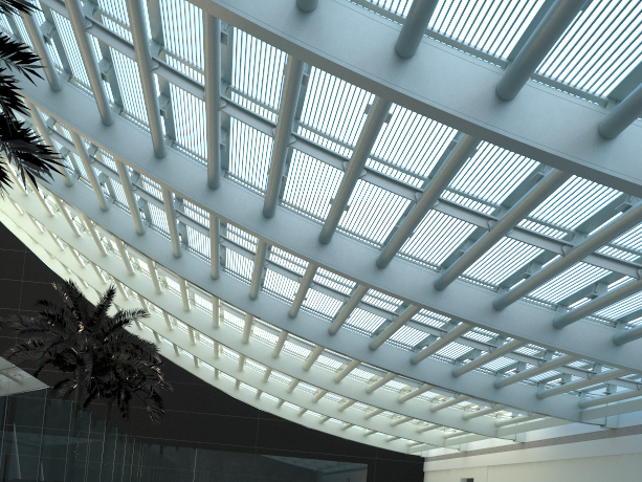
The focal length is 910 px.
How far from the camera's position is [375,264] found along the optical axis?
569 inches

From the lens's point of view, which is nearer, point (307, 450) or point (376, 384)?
point (376, 384)

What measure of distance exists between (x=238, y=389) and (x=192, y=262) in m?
18.3

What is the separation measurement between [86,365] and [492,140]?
18479 mm

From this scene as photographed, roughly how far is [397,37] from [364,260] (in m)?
6.13

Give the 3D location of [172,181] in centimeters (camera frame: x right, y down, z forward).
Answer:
(-230, -90, 1443)

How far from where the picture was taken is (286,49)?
8703mm

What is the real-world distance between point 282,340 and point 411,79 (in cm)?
1516

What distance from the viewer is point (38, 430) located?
15.2m

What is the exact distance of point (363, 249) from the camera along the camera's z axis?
14476mm

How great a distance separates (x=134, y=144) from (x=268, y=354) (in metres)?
12.6

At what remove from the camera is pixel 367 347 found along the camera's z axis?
66.5ft

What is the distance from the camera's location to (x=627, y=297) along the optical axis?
1229 cm

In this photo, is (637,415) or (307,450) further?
(307,450)

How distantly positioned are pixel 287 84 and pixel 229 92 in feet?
6.91

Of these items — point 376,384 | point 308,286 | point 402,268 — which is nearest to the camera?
point 402,268

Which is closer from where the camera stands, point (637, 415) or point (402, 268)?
point (402, 268)

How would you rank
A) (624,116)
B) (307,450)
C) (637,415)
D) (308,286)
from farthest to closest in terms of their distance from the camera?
1. (307,450)
2. (637,415)
3. (308,286)
4. (624,116)

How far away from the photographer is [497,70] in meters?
8.67

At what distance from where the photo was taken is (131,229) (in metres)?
20.4

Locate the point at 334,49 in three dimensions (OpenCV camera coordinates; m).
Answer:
(0.10, -1.63, 8.57)

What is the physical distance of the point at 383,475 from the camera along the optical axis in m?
38.0

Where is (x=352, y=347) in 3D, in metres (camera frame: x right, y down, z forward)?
(0.70, 2.32, 20.23)
